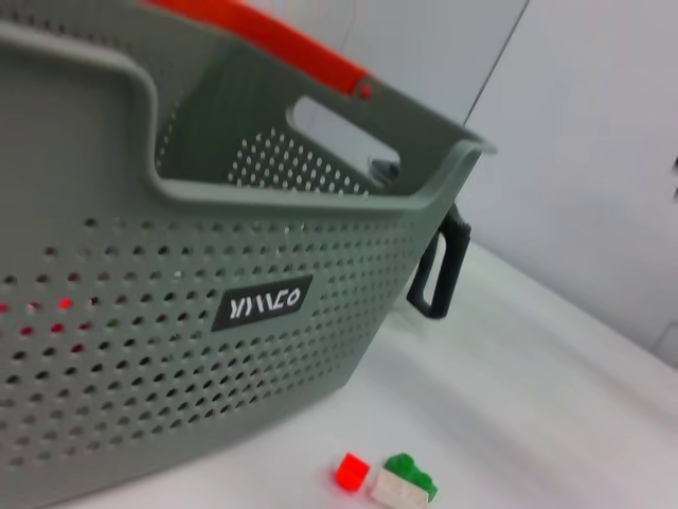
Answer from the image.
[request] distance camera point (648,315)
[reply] ~89.1 centimeters
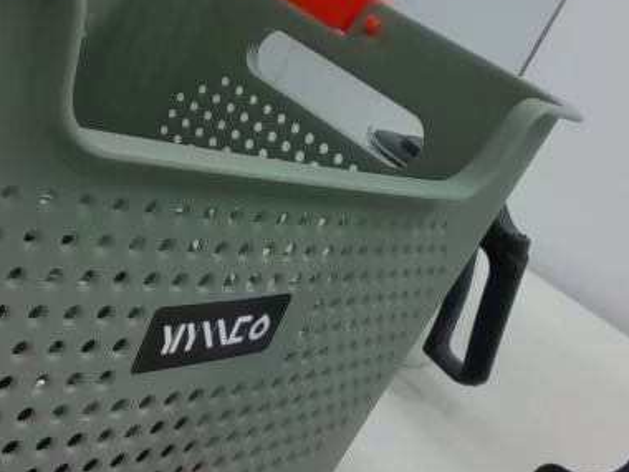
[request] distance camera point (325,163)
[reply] ~48.7 centimeters
